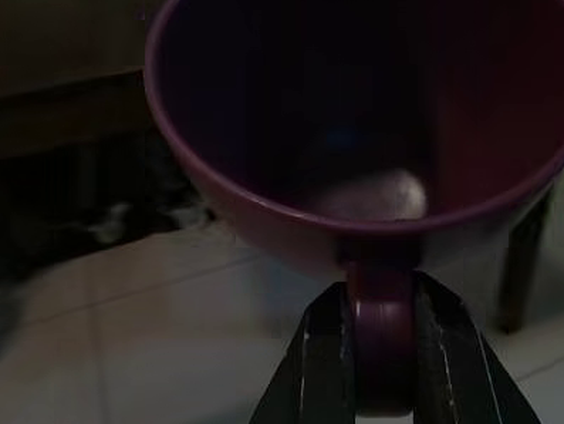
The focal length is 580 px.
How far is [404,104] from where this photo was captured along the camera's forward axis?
152 millimetres

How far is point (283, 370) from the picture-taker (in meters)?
0.088

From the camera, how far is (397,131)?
0.515ft

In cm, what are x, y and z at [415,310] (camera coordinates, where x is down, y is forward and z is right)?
(1.6, 9.1, 2.1)

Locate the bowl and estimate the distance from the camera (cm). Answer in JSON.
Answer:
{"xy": [372, 97], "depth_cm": 15.2}

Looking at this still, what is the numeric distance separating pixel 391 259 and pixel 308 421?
0.038 meters

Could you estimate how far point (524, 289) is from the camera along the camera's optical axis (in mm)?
994

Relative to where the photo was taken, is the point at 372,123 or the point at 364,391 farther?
the point at 372,123

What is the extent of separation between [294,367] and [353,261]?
0.024m

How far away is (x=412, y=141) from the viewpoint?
158 mm

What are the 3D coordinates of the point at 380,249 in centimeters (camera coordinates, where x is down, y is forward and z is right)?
(0.6, 9.5, 1.6)

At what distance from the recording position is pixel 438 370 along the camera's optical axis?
0.256ft

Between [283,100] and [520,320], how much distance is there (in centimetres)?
102.0

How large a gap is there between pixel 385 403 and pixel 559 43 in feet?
0.227

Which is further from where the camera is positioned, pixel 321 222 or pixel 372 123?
pixel 372 123

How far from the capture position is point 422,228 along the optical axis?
3.58 inches

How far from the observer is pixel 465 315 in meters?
0.090
